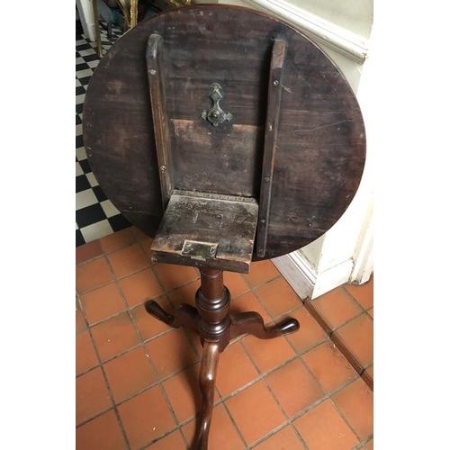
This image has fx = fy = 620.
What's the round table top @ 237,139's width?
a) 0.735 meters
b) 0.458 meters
a)
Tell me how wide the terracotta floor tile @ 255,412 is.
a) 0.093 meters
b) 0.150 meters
b)
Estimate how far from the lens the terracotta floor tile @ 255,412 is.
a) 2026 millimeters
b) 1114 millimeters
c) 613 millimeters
a)
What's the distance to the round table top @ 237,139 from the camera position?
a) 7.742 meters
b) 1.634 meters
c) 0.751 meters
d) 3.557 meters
b)
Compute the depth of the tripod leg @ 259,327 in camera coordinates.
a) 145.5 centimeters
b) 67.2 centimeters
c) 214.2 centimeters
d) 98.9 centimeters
c)
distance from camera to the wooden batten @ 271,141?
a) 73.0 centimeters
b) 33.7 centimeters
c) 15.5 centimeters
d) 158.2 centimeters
d)
